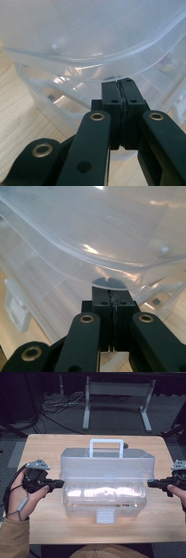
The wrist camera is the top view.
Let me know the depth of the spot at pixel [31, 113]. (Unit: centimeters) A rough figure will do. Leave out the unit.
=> 29
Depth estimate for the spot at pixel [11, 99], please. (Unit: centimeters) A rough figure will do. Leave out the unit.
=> 30
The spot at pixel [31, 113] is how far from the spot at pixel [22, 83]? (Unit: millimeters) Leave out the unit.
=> 62
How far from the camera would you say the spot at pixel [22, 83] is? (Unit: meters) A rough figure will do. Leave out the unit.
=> 0.31
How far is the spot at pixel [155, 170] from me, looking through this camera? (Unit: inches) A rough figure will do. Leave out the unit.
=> 3
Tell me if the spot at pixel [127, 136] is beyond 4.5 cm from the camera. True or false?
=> True.
